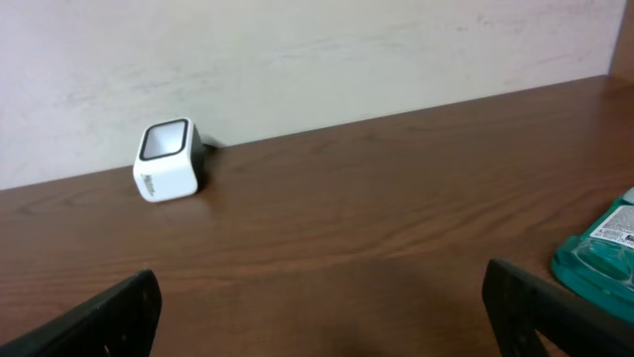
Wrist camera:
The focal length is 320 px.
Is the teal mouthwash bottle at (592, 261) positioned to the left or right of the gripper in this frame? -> For the teal mouthwash bottle at (592, 261), it's right.
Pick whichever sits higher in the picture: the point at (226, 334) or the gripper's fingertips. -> In the picture, the gripper's fingertips appear higher than the point at (226, 334).
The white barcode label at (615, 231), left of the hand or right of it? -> Hmm, right.
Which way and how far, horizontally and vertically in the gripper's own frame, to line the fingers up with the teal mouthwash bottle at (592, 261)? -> It's 21.1 cm right and 8.8 cm down.
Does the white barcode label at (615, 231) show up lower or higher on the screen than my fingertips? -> In the picture, the white barcode label at (615, 231) appears higher than the fingertips.
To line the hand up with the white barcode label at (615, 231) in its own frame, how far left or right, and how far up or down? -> It's 24.0 cm right and 7.4 cm down in the gripper's frame.
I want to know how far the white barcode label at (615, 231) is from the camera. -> 25.5 cm or so.
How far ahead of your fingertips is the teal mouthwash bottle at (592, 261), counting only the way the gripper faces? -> About 12.4 cm, forward only.
